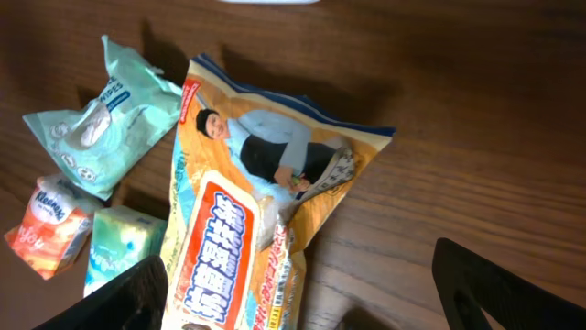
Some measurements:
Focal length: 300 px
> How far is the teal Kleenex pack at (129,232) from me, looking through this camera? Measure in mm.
approximately 209 millimetres
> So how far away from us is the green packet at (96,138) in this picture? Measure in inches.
approximately 8.0 inches
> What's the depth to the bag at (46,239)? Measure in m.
approximately 0.230 metres
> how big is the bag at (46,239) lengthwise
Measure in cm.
approximately 7.2 centimetres
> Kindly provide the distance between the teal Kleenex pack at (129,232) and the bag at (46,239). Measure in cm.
approximately 8.1 centimetres
